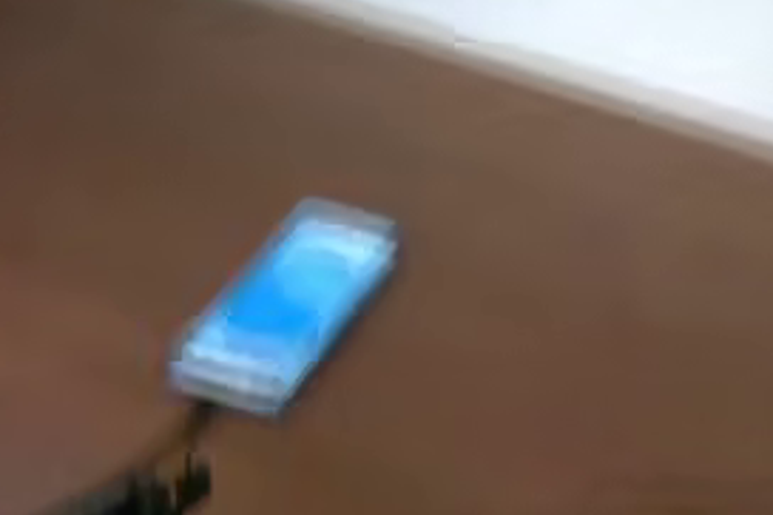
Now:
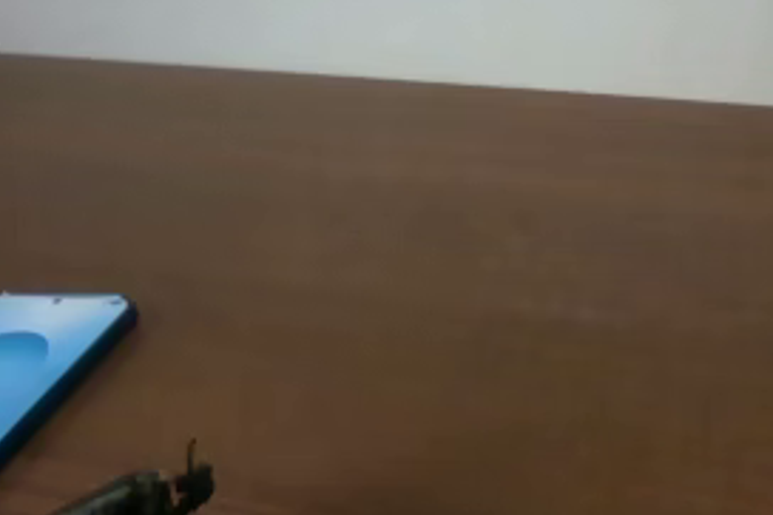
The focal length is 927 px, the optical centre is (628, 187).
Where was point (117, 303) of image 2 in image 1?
[388, 244]
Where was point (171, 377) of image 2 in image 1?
[427, 303]
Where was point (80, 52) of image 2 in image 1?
[319, 5]
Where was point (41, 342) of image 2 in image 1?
[346, 264]
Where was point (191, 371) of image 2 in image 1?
[438, 302]
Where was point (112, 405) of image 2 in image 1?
[393, 316]
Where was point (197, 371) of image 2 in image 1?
[442, 303]
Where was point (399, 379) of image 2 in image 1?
[570, 336]
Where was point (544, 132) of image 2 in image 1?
[669, 155]
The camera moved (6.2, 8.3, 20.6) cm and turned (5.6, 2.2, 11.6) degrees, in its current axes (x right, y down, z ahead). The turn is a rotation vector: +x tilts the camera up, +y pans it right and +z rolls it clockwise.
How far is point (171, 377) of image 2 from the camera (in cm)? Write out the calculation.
Same point in image 1: (427, 303)
Lens distortion: small
Corrected for the turn = (427, 303) rotated by (-5.6, -2.2, -11.6) degrees = (423, 440)
Disparity in x = 423 - 171 = 252 px
Pixels from centre = 423 - 628 = -205 px
Depth = (focal length * move right - pixels from centre * move ahead) / disparity = (927 * 6.2 - (-205) * 20.6) / 252 = (5747.4 - (-4223)) / 252 = 9970.4 / 252 = 39.6 cm
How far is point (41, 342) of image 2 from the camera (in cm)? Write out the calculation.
Same point in image 1: (346, 264)
Lens distortion: small
Corrected for the turn = (346, 264) rotated by (-5.6, -2.2, -11.6) degrees = (333, 418)
Disparity in x = 333 - 41 = 292 px
Pixels from centre = 333 - 628 = -295 px
Depth = (focal length * move right - pixels from centre * move ahead) / disparity = (927 * 6.2 - (-295) * 20.6) / 292 = (5747.4 - (-6077)) / 292 = 11824.4 / 292 = 40.5 cm
